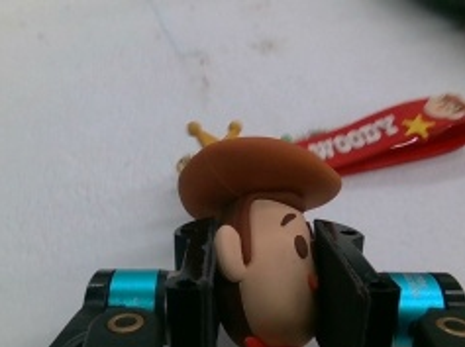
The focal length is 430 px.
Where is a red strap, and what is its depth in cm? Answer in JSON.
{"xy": [426, 126], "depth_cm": 14.9}
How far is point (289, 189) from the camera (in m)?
0.097
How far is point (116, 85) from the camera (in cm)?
18.9
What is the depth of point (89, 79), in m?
0.191
